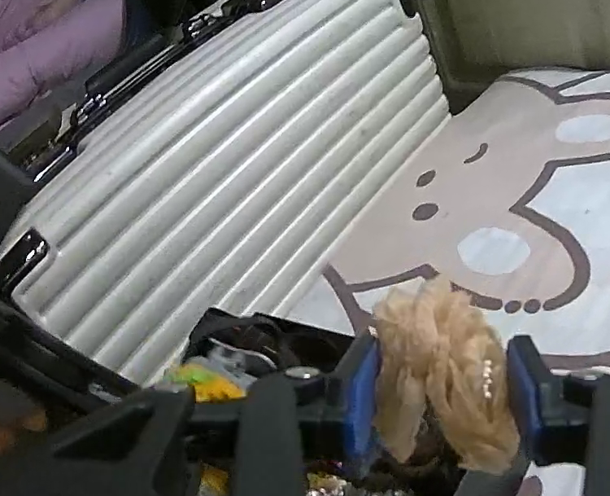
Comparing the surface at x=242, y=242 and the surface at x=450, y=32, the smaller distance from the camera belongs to the surface at x=242, y=242.
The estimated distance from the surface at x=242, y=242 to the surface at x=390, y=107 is 0.21 metres.
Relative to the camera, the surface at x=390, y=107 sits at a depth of 0.58 metres.
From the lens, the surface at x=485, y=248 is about 0.46 metres away.
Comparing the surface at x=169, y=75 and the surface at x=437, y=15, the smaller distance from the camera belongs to the surface at x=169, y=75.
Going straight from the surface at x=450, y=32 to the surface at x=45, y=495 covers 0.72 metres.
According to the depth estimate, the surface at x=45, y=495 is 0.06 metres from the camera.
